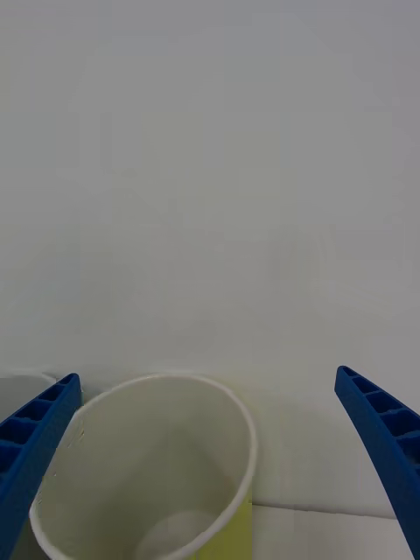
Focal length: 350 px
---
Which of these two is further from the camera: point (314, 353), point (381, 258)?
Point (314, 353).
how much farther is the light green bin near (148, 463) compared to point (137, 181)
Around 102 millimetres.
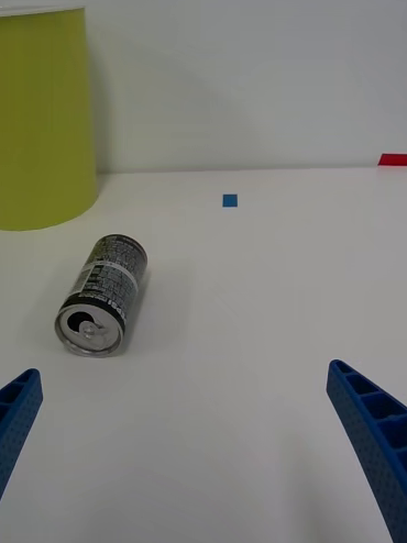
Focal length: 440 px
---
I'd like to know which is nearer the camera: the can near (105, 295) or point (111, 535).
Point (111, 535).
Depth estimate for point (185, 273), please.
Around 431 millimetres.
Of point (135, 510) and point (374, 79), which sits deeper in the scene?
Point (374, 79).
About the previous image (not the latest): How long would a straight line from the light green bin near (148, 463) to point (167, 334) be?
Around 184 millimetres.
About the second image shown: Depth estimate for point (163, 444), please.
Around 276 millimetres.
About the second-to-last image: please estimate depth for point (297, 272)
Around 340 millimetres.
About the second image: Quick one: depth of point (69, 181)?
Around 507 millimetres.
